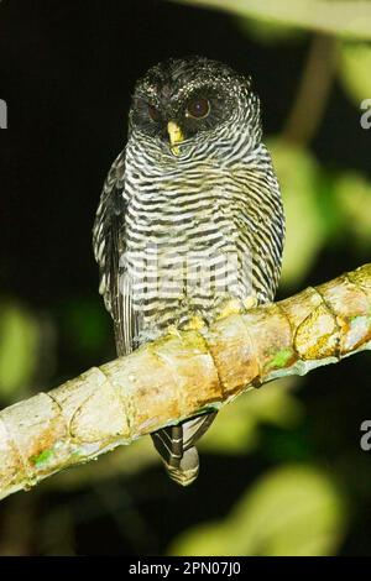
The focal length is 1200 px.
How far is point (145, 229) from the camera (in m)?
0.989
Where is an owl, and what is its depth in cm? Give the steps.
Position in the image: (189, 220)
Endpoints: (171, 476), (200, 57)
Apparent size = sqrt((200 - 171)^2 + (476 - 57)^2) = 420 px
Real size: about 35.0 cm
Depth = focal length * real size / apparent size = 1200 * 35.0 / 420 = 100.0 cm
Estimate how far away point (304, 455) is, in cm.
97.1
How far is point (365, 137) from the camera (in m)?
1.093
